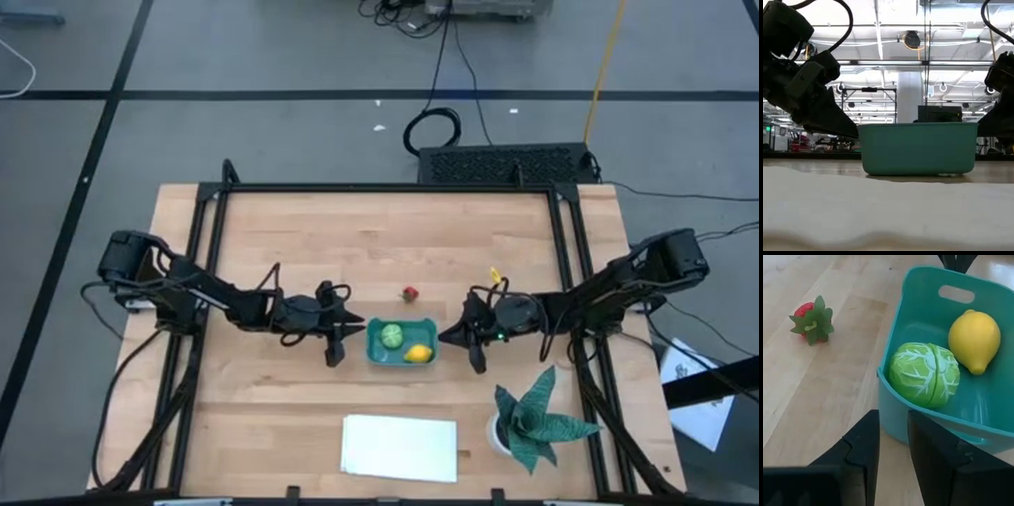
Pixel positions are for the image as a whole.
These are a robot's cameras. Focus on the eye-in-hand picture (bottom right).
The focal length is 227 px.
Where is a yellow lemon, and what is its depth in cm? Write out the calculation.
Pixel: (974, 340)
Edge pixels: (952, 325), (995, 354)
Apparent span = √((995 − 952)² + (354 − 325)²) = 52 px
True span ≈ 4.5 cm
Depth = focal length × true span ÷ apparent span = 227 × 4.5 ÷ 52 = 19.6 cm
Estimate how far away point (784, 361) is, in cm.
19.2
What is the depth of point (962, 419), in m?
0.177
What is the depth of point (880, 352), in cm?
21.6
